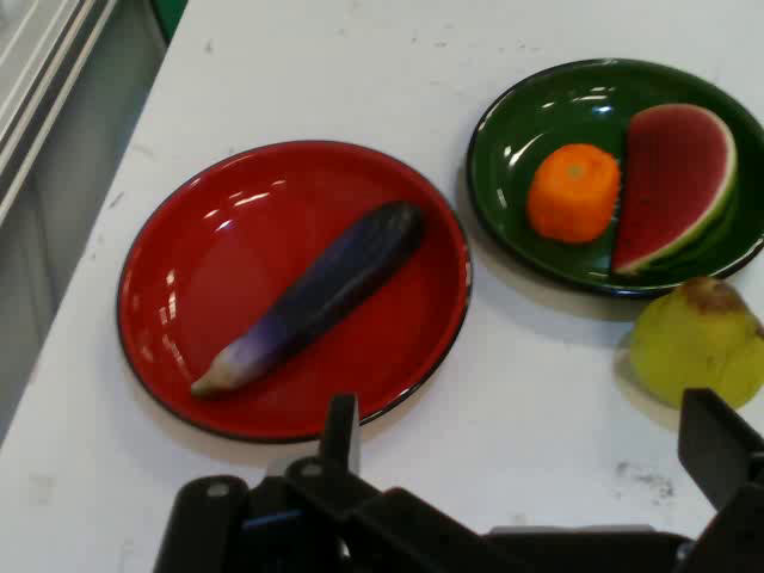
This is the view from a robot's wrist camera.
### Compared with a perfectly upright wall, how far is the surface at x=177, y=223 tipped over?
about 26°

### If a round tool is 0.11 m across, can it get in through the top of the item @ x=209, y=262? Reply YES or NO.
YES

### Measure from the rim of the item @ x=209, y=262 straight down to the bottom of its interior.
about 0.03 m

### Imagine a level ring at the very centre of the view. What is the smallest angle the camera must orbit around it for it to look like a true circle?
about 33°

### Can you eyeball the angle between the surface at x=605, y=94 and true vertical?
about 56°

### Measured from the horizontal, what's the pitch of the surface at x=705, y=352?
about 62°

